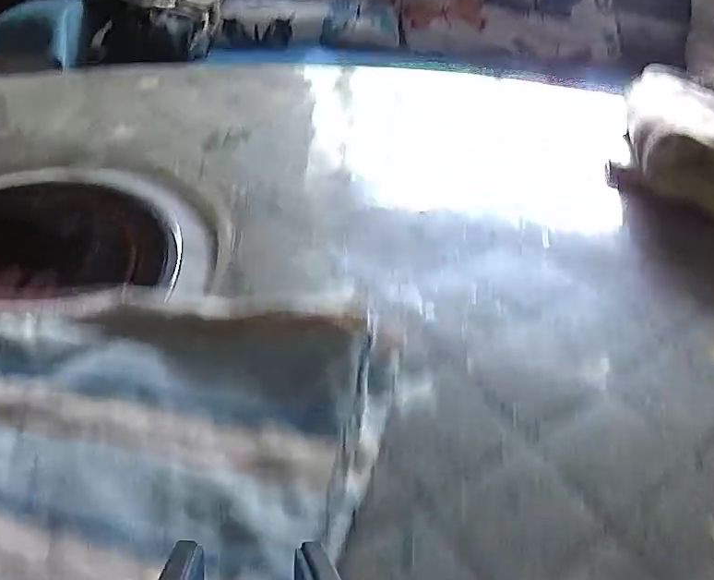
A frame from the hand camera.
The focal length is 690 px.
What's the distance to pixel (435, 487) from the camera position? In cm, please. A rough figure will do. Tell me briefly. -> Pixel (435, 487) is at a depth of 25 centimeters.
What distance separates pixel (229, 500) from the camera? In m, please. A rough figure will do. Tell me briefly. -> Pixel (229, 500) lies at roughly 0.22 meters from the camera.
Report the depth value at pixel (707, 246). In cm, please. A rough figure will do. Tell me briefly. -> The distance between the lens and pixel (707, 246) is 40 centimeters.
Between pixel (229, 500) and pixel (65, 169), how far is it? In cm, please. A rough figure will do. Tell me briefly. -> Between pixel (65, 169) and pixel (229, 500), the distance is 33 centimeters.
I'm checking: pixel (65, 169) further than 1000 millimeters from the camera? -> nope
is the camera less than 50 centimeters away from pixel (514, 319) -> yep
